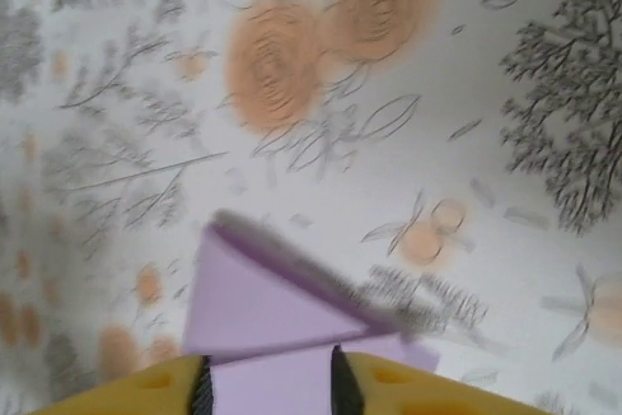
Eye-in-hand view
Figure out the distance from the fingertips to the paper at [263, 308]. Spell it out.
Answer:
Ninety millimetres.
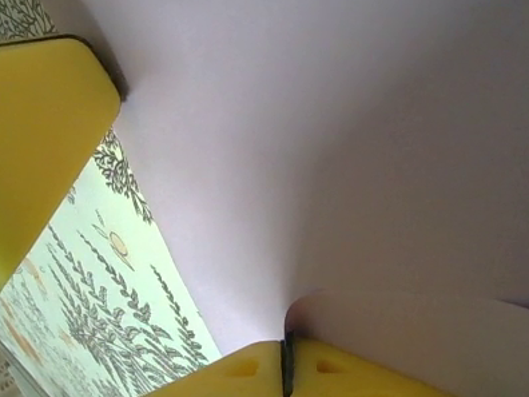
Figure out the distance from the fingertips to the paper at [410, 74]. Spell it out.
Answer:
Sixty-two millimetres.
